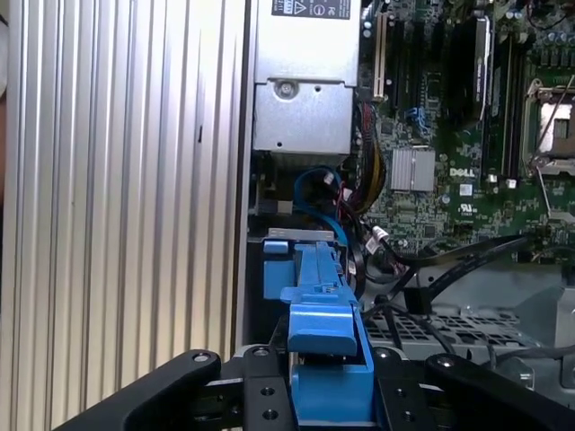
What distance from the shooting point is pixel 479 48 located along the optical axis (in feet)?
0.960

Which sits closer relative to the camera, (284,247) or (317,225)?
(284,247)

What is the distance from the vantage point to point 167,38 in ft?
1.276

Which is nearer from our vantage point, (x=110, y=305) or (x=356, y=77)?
(x=356, y=77)

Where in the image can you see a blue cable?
(298,190)

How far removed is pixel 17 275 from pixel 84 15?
30.0 centimetres

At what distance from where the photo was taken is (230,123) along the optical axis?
0.392 meters

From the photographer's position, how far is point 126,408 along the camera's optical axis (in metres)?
0.081

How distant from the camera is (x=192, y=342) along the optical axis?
398 millimetres

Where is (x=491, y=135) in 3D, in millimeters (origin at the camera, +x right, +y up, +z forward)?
(204, 84, 352)

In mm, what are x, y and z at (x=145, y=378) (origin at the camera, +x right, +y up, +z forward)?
(-38, -42, 94)

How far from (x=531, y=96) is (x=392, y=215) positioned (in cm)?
18.8

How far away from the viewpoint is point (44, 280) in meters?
0.394

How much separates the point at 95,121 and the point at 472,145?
0.408 metres

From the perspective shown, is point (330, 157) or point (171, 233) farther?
point (171, 233)

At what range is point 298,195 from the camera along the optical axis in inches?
11.91

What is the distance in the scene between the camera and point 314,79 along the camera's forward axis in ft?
0.732

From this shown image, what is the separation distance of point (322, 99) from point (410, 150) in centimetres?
17.0
